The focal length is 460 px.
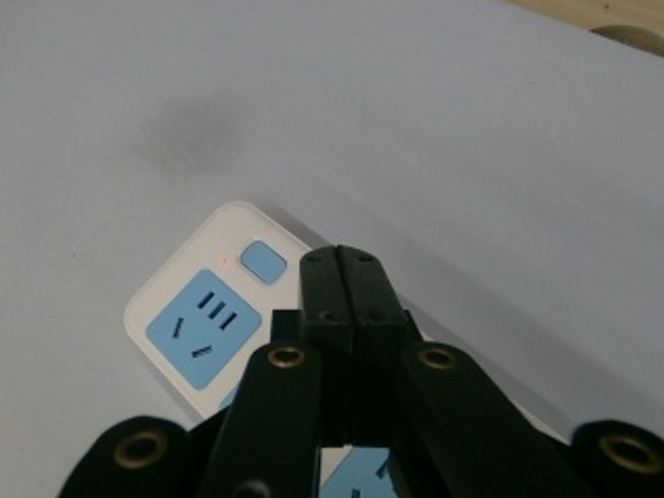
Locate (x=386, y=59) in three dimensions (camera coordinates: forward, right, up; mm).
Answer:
(237, 27, 98)

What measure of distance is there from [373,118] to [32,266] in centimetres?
18.7

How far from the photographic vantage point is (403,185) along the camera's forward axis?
20.7cm

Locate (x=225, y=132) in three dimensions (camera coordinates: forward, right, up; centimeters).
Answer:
(23.3, -5.6, 6.1)

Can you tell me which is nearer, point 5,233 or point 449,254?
point 449,254

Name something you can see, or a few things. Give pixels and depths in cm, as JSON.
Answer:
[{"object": "power strip", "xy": [206, 321], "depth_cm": 16.4}, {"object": "small blue button", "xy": [262, 260], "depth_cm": 17.1}]

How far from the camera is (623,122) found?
20.6 centimetres

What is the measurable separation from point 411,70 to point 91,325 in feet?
0.651

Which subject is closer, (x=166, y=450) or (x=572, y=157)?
(x=166, y=450)

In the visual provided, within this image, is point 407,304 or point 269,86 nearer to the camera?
point 407,304

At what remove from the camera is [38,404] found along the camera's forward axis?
0.189 metres

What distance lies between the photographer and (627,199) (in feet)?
0.631

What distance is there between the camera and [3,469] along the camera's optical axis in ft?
0.588

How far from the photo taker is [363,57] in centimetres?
23.9

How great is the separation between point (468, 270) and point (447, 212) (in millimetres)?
27

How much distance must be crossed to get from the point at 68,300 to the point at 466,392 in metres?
0.203

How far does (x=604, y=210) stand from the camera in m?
0.192

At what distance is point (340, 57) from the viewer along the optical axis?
9.52 inches
